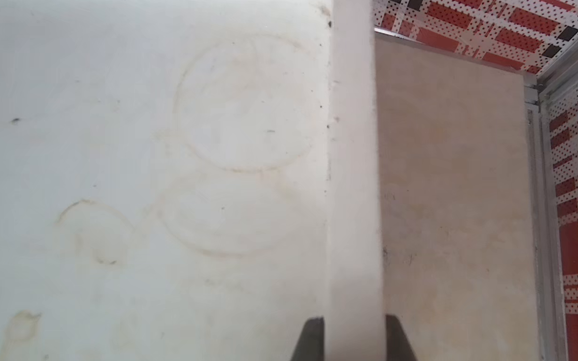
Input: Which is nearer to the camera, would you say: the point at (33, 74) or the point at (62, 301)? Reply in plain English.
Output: The point at (62, 301), it seems.
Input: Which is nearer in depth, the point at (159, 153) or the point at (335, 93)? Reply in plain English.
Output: That's the point at (335, 93).
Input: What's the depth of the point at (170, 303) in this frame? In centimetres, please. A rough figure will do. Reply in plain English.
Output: 12 centimetres.
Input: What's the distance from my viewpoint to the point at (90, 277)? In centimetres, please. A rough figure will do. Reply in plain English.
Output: 13 centimetres or so.
